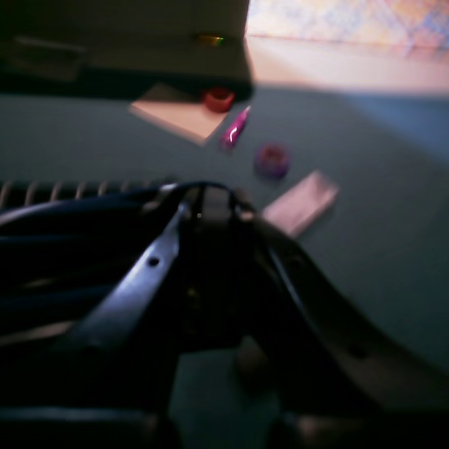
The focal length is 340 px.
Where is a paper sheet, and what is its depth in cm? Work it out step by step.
Position in the image: (176, 111)
Opposite edges: (143, 95), (215, 129)
Span in pixels = √((215 - 143)² + (129 - 95)²) = 80 px
Real span ≈ 12.8 cm
Distance from the camera = focal length · real span / span in pixels = 340 · 12.8 / 80 = 54.4 cm
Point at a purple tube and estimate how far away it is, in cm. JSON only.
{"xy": [229, 138], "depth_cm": 49.9}
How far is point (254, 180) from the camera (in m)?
0.47
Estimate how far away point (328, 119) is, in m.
0.56
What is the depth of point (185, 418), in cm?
30.4
